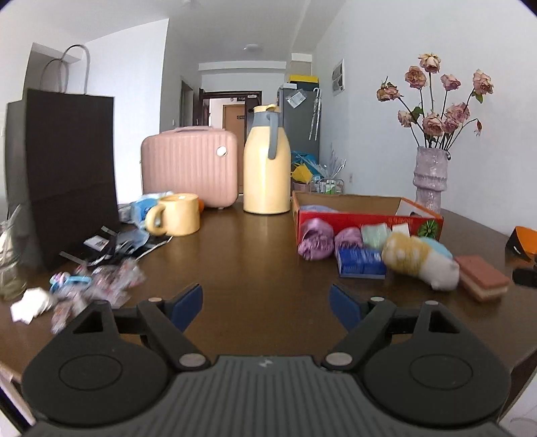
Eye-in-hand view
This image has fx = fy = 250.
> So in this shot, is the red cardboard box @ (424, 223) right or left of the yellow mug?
right
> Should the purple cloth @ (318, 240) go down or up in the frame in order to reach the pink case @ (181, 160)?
up
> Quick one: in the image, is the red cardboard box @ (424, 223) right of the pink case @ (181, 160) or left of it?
right
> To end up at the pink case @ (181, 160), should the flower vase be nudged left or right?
left
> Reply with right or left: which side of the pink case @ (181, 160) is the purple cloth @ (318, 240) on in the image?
right
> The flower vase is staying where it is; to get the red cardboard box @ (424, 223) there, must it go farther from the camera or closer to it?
farther
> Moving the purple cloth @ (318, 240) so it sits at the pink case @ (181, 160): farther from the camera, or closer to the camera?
farther
